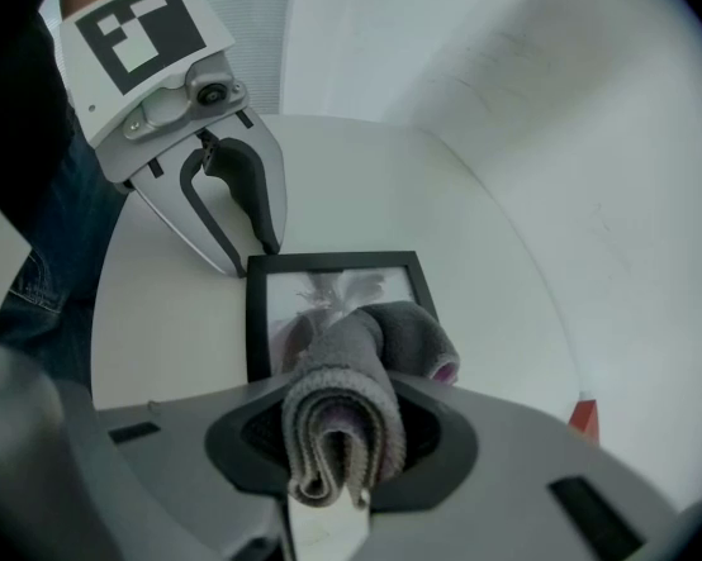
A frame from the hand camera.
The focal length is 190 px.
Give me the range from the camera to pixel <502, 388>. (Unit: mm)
It's about 161 millimetres away.

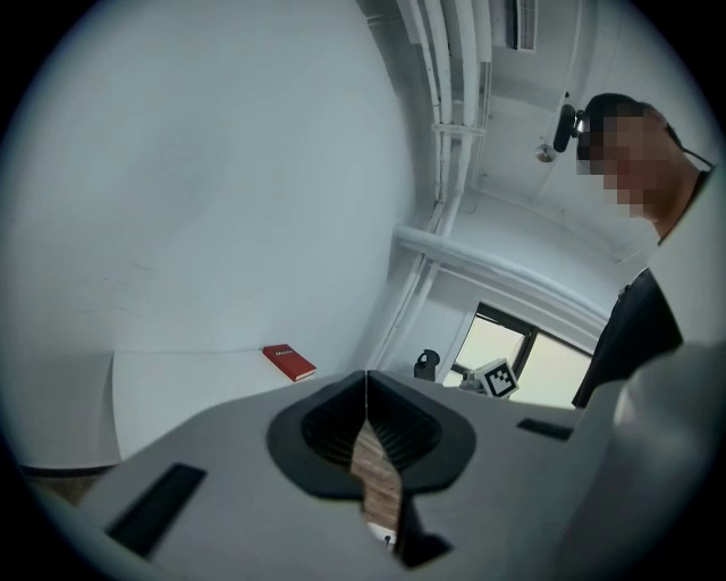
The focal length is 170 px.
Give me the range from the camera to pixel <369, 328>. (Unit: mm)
It's about 2045 millimetres away.

